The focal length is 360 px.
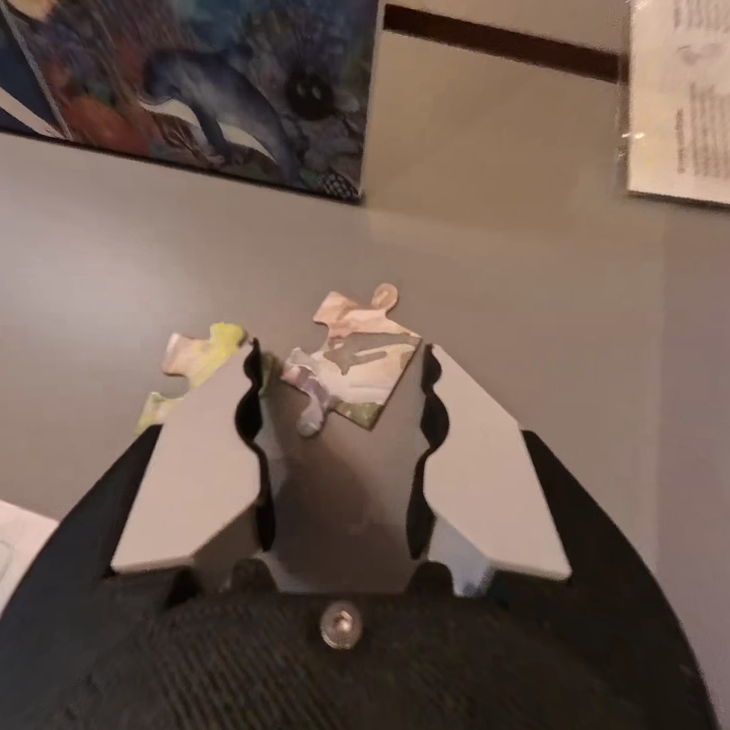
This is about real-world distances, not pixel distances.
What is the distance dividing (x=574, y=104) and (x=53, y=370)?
28.2 cm

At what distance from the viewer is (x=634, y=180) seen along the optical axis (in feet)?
0.592

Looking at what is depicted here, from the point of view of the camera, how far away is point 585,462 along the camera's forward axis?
146 millimetres

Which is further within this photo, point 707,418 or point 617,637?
point 707,418

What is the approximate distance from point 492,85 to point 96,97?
0.194 meters

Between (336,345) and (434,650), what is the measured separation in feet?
0.395

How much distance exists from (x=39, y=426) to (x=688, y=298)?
0.928 ft

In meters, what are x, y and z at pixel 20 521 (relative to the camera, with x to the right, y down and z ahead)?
(-0.134, 0.061, 0.130)

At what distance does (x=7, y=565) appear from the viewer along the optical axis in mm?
125

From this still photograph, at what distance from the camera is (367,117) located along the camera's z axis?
145 millimetres

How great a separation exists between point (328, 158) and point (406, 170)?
43mm

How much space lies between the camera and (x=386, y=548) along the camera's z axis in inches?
5.27

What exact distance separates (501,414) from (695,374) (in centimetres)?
11.9

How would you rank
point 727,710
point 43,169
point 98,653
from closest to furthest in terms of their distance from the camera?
point 98,653
point 727,710
point 43,169

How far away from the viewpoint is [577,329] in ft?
0.531

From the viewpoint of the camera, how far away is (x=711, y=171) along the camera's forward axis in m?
0.183

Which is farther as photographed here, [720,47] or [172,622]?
[720,47]

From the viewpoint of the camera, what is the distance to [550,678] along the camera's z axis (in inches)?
1.78

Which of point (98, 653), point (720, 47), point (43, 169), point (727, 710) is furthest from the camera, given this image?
point (720, 47)

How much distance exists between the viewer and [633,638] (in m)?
0.053

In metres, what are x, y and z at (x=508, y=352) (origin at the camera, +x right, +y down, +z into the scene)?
(0.061, -0.005, 0.158)

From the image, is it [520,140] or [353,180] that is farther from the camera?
[520,140]

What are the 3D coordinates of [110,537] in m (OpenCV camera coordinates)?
(-0.046, 0.031, 0.061)
